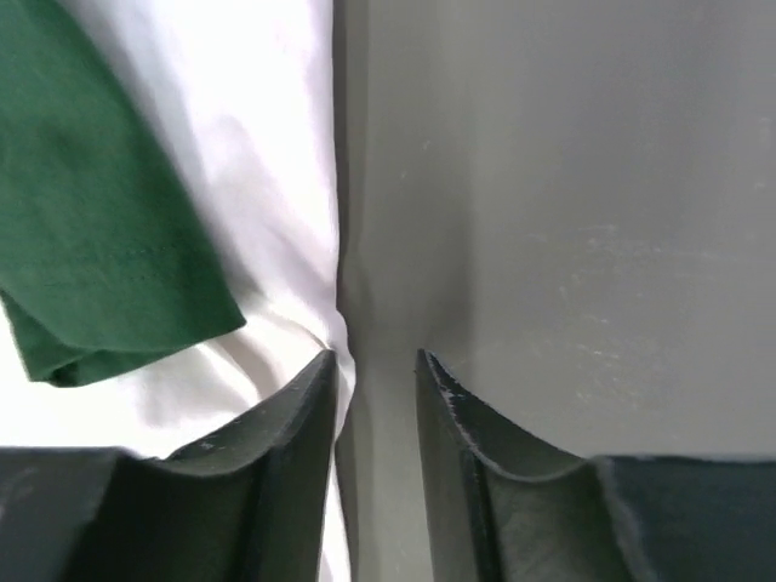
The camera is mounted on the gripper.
To be level with the white fabric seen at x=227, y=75, the gripper must still advance 4 centimeters.
The gap between the jaw tips and the dark green garment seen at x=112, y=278 is about 8 centimeters.
Taken left-right from the claw, the white fabric is located 4 centimeters to the left.
